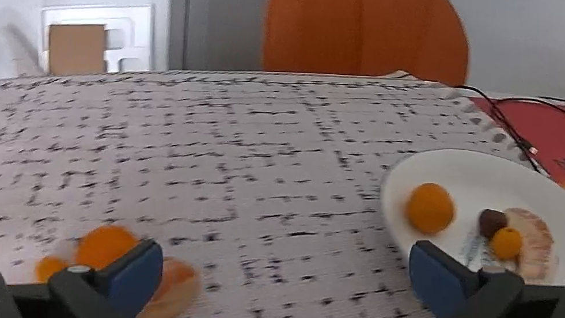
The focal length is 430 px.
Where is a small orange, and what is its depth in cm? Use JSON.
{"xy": [428, 211], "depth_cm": 30.1}
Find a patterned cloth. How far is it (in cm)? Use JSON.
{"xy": [256, 177], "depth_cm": 35.2}
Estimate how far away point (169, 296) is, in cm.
21.7
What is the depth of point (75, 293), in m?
0.080
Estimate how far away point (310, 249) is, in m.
0.292
